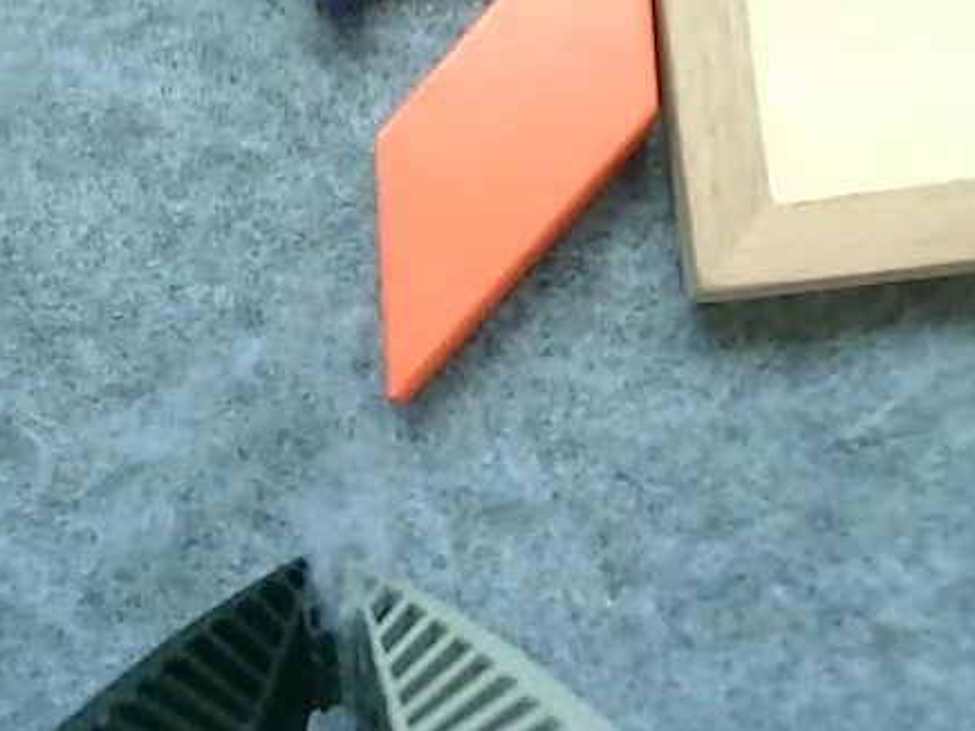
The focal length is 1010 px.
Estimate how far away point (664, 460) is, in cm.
13.1
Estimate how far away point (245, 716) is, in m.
0.103
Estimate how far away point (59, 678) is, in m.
0.140
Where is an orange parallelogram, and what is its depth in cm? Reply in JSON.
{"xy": [541, 102], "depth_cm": 12.6}
